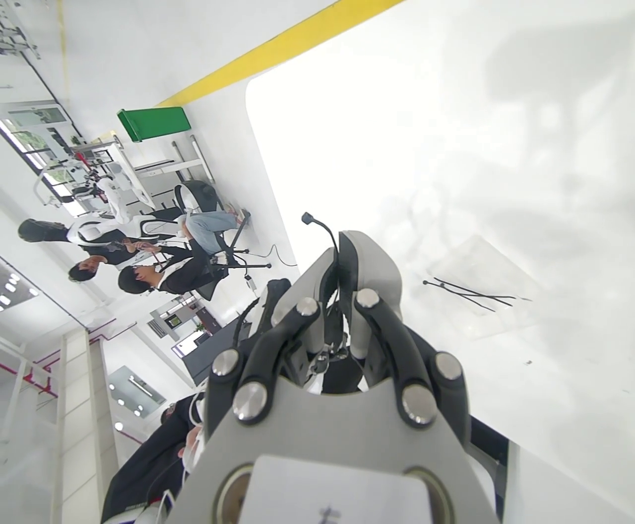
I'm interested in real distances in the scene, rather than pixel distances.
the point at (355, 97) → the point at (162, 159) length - 3808 mm
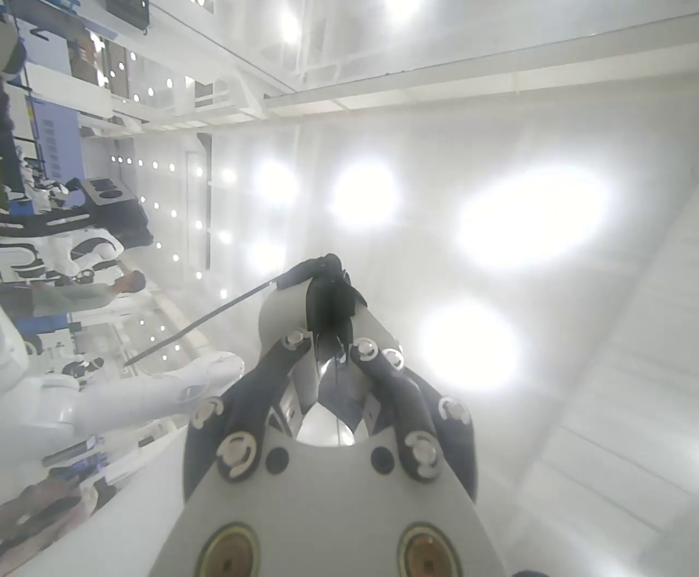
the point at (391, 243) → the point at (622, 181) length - 1613 mm
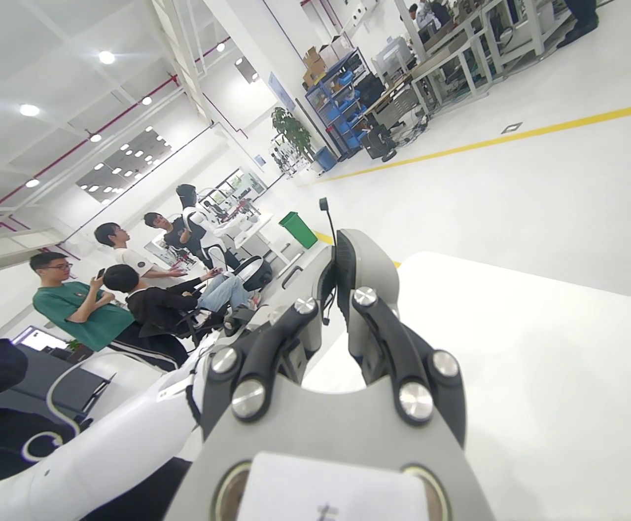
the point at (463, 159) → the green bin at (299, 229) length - 1887 mm
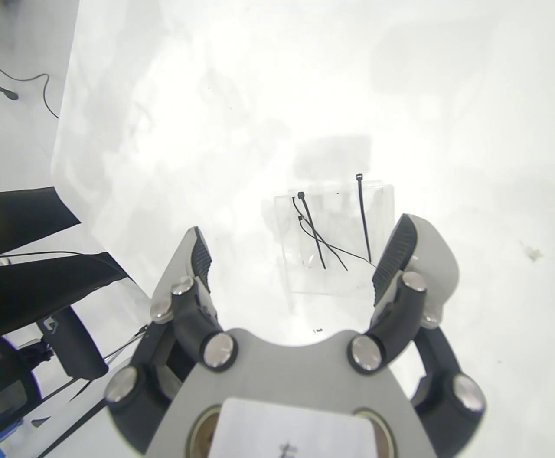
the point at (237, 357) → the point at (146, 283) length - 345 mm
